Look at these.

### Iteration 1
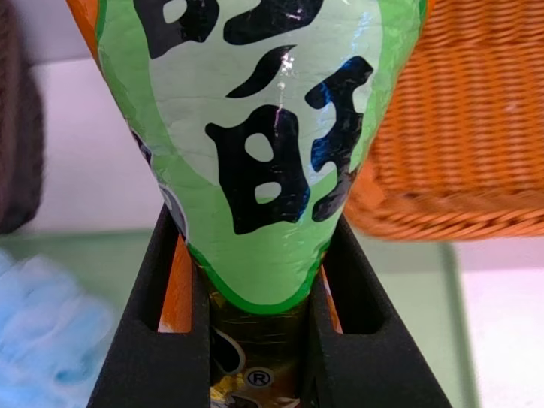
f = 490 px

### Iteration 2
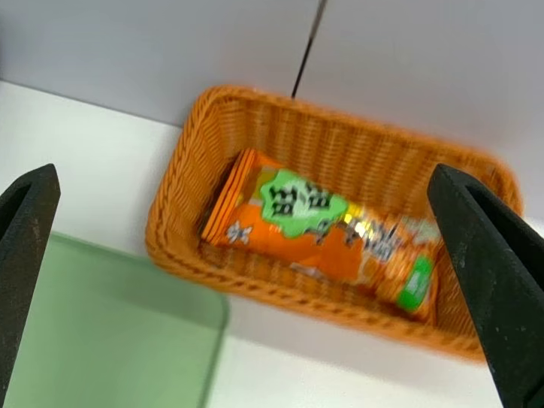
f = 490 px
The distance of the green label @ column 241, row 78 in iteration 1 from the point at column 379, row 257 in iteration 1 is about thirty-two centimetres.
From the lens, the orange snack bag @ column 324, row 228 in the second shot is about forty-two centimetres away.
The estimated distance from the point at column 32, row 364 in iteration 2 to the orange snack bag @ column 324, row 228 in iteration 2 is twenty-seven centimetres.
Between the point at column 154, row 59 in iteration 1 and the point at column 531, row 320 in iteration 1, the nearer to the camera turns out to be the point at column 154, row 59 in iteration 1.
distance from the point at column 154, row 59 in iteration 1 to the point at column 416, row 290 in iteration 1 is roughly thirty-two centimetres
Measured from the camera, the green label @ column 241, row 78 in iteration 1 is six centimetres away.
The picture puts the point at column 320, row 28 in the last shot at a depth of forty centimetres.
